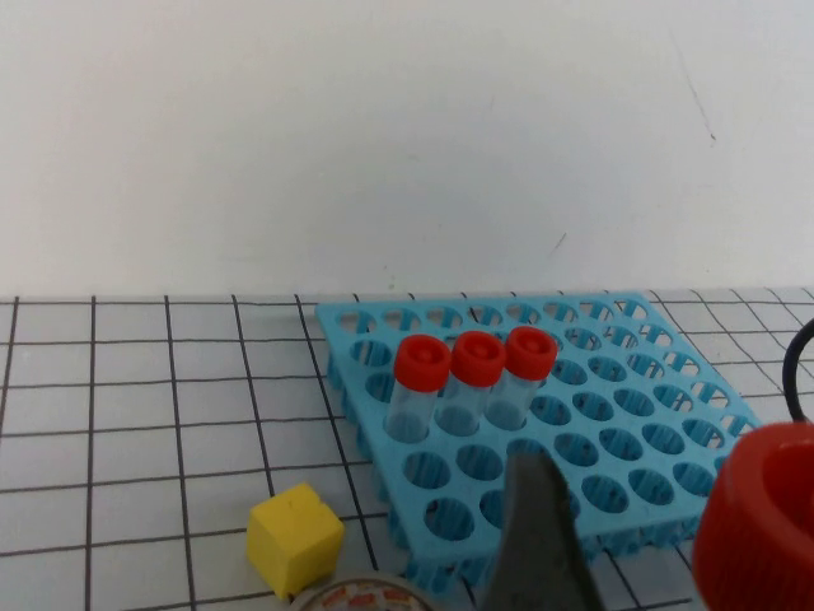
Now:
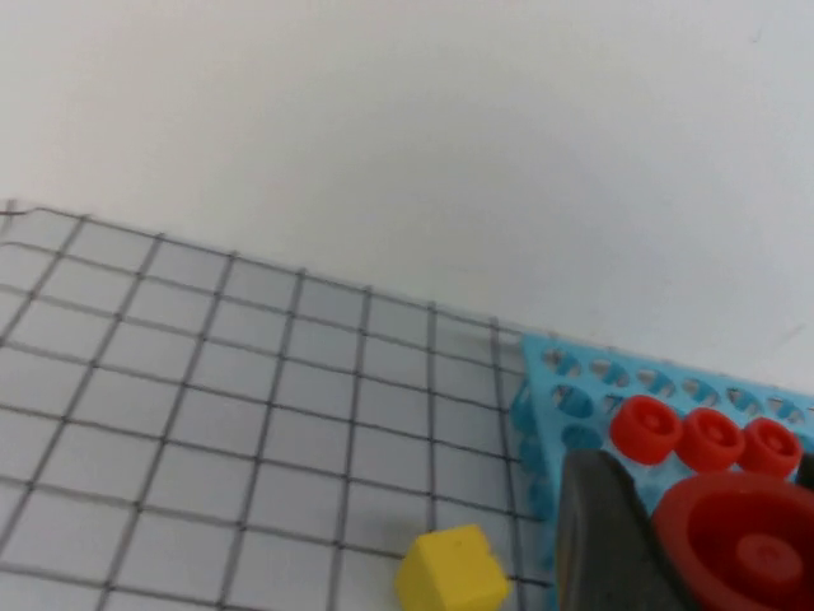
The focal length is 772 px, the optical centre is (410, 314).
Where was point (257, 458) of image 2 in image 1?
[89, 483]
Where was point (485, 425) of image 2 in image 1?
[307, 394]
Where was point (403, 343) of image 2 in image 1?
[214, 340]
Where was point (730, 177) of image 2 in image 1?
[461, 125]
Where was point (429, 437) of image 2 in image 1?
[255, 419]
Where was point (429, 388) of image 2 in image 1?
[247, 375]
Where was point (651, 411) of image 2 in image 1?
[423, 347]
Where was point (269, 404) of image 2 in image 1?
[90, 431]
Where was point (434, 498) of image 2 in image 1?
[268, 471]
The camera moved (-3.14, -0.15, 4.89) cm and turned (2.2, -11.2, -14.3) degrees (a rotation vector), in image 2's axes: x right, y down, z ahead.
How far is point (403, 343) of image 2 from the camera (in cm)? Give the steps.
Match in image 1: (214, 340)
Lens distortion: small
Corrected for the turn = (214, 340) rotated by (-2.2, 11.2, 14.3) degrees = (363, 339)
Shift in x = 363 - 403 = -40 px
Pixels from centre = 363 - 410 = -47 px
Depth = (focal length * move right - pixels from centre * move ahead) / shift = (772 * (-3.14) - (-47) * 4.89) / (-40) = (-2424.08 - (-229.83)) / (-40) = -2194.25 / (-40) = 54.9 cm
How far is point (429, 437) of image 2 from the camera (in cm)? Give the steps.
Match in image 1: (255, 419)
Lens distortion: small
Corrected for the turn = (255, 419) rotated by (-2.2, 11.2, 14.3) degrees = (382, 424)
Shift in x = 382 - 429 = -47 px
Pixels from centre = 382 - 410 = -28 px
Depth = (focal length * move right - pixels from centre * move ahead) / shift = (772 * (-3.14) - (-28) * 4.89) / (-47) = (-2424.08 - (-136.92)) / (-47) = -2287.16 / (-47) = 48.7 cm
